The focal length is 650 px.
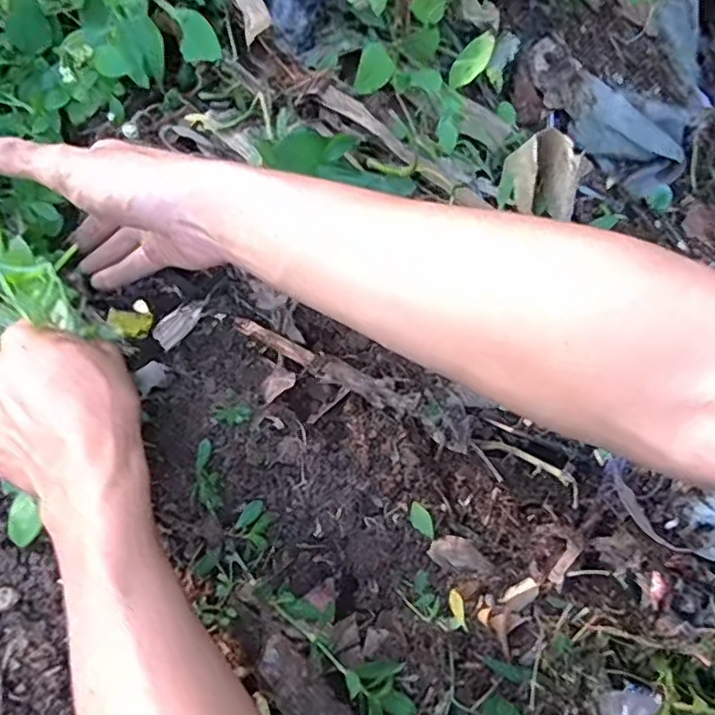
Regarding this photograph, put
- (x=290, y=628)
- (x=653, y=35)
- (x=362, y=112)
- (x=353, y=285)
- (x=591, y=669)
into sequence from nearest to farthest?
(x=353, y=285) < (x=290, y=628) < (x=591, y=669) < (x=362, y=112) < (x=653, y=35)

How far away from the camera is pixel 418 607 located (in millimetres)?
415

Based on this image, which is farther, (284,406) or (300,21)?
(300,21)

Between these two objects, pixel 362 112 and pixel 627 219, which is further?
pixel 627 219

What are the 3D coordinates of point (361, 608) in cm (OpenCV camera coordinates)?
(0.3, 17.2, 43.3)

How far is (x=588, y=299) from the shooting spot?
24.1cm

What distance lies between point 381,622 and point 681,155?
0.54m

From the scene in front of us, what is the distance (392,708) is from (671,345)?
0.941ft

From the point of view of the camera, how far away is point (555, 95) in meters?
0.61

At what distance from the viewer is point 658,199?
0.65 m

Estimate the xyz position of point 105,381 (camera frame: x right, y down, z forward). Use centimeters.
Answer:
(-13.5, 1.4, 35.1)

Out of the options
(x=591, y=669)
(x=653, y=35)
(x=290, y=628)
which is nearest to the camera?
(x=290, y=628)

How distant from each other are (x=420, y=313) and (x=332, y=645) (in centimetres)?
23.6

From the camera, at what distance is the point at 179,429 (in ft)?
1.37

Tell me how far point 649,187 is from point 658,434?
50.2 cm

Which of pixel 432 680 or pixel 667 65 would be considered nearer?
pixel 432 680

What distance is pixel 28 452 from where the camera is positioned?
0.34m

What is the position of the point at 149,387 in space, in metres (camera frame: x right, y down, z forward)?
(-0.138, 0.021, 0.436)

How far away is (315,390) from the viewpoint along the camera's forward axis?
17.86 inches

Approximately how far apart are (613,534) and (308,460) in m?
0.23

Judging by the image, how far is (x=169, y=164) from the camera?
13.08 inches

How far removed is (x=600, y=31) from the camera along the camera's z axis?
634mm

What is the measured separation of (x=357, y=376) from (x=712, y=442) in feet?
0.80
